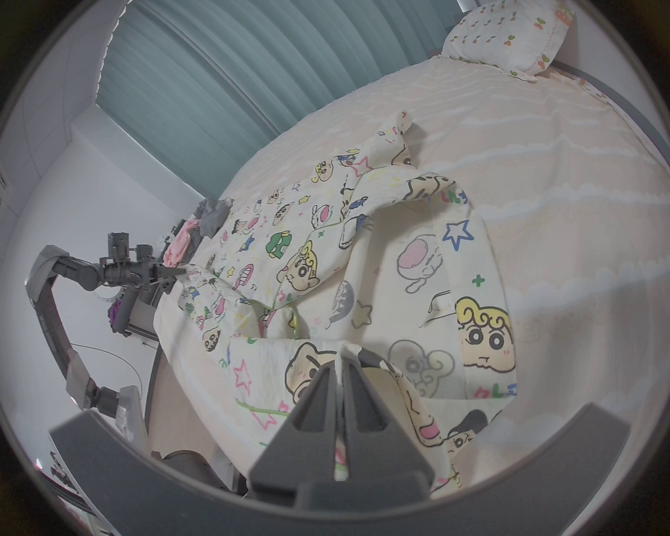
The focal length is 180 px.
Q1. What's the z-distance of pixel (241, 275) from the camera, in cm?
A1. It's 28.1 centimetres away.

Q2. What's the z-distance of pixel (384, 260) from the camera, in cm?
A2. It's 15.0 centimetres away.

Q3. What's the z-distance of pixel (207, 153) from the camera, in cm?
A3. It's 154.4 centimetres away.

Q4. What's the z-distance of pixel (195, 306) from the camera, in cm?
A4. It's 31.1 centimetres away.

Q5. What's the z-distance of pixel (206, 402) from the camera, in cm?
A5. It's 18.3 centimetres away.

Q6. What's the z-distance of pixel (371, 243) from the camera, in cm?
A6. It's 16.6 centimetres away.

